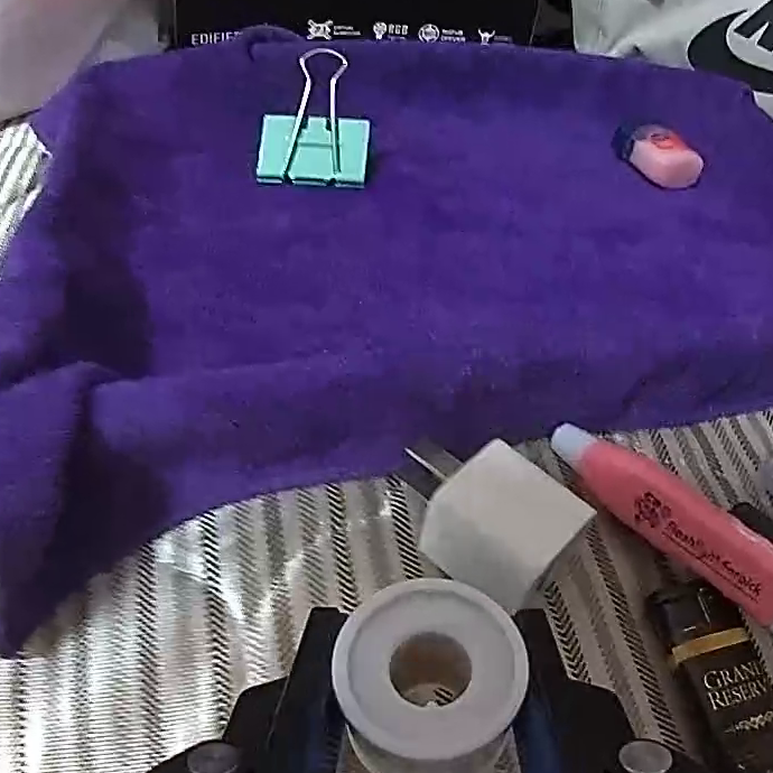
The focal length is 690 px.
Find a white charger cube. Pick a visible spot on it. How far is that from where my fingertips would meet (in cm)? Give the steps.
Where the fingertips would meet: pixel (424, 632), depth ≈ 13.1 cm
White charger cube: pixel (504, 525), depth ≈ 14.1 cm
Forward = object depth - fingertip depth = 14.1 - 13.1 = 1.0 cm
Right of the fingertips ≈ 1.6 cm
Down from the fingertips ≈ -2.0 cm
Straight-line distance = √(forward² + right² + down²) = √(1.0² + 1.6² + (-2.0)²) = 2.7 cm
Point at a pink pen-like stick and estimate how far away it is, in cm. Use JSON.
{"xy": [704, 547], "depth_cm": 15.3}
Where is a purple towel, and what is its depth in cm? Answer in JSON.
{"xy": [436, 279], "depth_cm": 21.9}
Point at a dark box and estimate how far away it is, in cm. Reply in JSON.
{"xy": [746, 709], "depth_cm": 13.6}
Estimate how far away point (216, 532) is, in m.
0.159
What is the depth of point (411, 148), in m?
0.269
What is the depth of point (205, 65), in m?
0.248
